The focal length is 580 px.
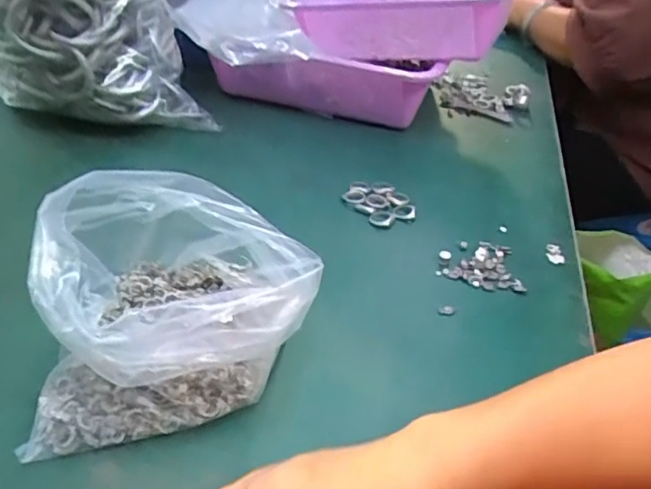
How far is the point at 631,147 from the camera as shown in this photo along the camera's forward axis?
0.833 meters

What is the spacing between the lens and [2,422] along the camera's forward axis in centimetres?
37.5

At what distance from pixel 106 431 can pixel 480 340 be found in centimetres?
27.0

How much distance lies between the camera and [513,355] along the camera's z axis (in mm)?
431

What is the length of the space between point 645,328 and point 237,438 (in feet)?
3.451

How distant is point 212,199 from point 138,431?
15.2 centimetres

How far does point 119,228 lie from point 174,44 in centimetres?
37.2

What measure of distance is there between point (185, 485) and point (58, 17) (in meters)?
0.459

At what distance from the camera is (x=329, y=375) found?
41.4 cm

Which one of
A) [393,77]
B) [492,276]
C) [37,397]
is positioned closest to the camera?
[37,397]

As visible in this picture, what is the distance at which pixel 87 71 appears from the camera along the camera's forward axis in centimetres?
59.7

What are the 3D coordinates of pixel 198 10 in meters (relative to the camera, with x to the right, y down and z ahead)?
(-0.151, -0.281, 0.743)

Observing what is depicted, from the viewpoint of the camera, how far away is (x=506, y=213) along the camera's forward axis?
576 mm

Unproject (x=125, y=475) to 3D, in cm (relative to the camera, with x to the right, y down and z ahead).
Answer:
(-11.7, 13.6, 34.6)

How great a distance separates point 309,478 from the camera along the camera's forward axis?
10.71 inches

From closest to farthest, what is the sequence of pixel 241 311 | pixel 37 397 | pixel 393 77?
1. pixel 241 311
2. pixel 37 397
3. pixel 393 77

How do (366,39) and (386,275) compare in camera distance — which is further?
(366,39)

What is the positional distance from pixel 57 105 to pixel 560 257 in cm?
52.3

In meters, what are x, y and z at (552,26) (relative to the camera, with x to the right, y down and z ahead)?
(0.321, -0.308, 0.818)

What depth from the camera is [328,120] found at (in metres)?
0.712

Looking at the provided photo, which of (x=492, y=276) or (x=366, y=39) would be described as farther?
(x=366, y=39)

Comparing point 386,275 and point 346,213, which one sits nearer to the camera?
point 386,275

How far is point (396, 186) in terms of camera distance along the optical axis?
59.7 centimetres
